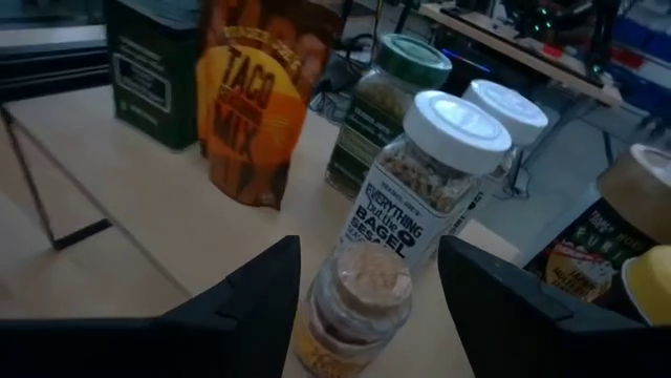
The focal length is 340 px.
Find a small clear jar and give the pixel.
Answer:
(356, 305)

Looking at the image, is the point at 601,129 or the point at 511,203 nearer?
the point at 511,203

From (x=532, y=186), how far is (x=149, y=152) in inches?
105.10

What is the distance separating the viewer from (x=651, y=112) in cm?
328.9

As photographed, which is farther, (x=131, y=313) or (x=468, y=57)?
(x=468, y=57)

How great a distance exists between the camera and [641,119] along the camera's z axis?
3566 millimetres

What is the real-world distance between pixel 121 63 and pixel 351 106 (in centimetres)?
14.4

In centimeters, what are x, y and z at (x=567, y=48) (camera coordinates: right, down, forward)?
(160.6, -99.6, 236.0)

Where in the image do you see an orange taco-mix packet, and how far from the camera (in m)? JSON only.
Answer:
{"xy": [257, 100], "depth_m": 0.169}

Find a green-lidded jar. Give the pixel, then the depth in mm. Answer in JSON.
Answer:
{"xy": [393, 89], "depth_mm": 191}

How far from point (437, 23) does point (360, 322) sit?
8.618 feet

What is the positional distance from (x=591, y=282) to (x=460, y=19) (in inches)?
91.57

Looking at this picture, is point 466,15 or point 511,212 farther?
point 466,15

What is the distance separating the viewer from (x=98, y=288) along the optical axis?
0.290 m

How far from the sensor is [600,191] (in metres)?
0.172

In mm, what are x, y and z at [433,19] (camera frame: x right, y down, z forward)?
(599, -1085, 2140)

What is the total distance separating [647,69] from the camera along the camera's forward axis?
3.145 meters

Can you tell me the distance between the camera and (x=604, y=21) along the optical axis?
2121 millimetres

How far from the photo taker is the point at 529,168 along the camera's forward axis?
8.615 ft

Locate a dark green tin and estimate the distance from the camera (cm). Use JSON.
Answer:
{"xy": [152, 72], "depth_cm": 19.8}

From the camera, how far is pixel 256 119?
0.570ft
